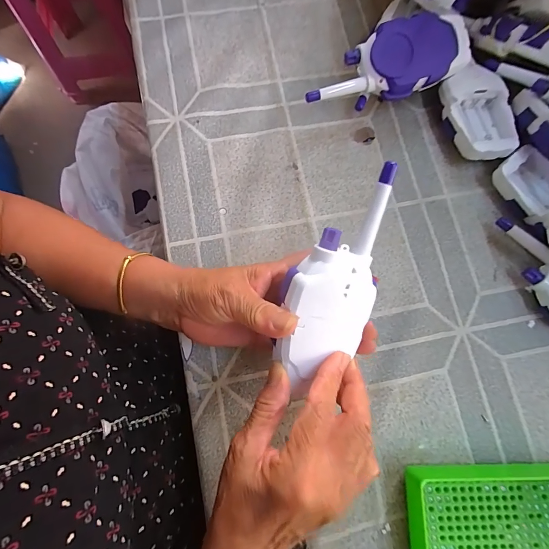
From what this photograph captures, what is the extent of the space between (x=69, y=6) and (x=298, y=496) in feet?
4.898

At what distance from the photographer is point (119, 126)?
1.704 ft

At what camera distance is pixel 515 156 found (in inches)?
11.95

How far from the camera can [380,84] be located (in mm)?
302

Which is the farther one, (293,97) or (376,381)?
(293,97)

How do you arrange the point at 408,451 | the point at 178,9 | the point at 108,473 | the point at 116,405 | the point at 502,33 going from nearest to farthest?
the point at 108,473, the point at 116,405, the point at 408,451, the point at 502,33, the point at 178,9

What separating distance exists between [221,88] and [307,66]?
3.89 inches

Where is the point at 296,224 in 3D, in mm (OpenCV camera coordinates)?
(22, -50, 318)

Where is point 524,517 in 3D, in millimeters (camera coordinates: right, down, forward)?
(201, 195, 255)

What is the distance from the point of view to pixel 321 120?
0.341 m

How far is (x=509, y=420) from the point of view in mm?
281

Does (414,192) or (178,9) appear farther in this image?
(178,9)

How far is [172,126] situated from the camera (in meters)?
0.331

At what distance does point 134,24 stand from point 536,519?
1.982 ft

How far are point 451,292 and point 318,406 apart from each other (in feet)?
0.624

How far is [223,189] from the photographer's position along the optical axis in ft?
1.057

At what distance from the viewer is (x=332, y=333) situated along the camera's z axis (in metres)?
0.215

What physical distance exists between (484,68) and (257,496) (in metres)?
0.422

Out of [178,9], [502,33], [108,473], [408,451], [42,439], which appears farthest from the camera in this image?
[178,9]

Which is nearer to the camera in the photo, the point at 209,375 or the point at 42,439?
the point at 42,439

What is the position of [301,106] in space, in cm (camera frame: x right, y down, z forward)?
(2.9, -18.1, 34.1)

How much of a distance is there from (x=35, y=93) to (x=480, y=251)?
4.682ft

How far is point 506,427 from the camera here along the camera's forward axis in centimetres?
28.0
